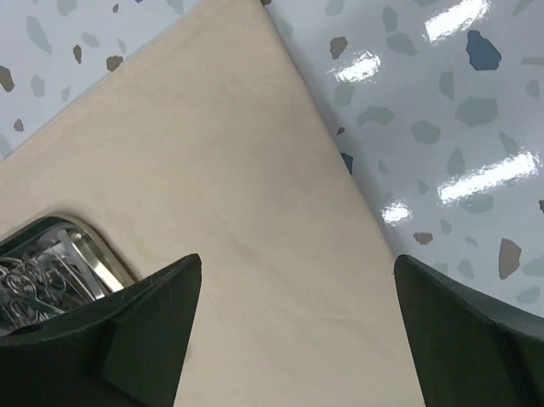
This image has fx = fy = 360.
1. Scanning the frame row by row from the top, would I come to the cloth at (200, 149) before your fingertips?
Yes.
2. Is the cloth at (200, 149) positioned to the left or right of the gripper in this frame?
I'd say left.
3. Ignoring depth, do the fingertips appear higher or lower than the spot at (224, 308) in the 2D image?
In the 2D image, the fingertips appear higher than the spot at (224, 308).
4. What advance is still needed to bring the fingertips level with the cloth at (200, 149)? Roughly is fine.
The cloth at (200, 149) is 0.10 m ahead.
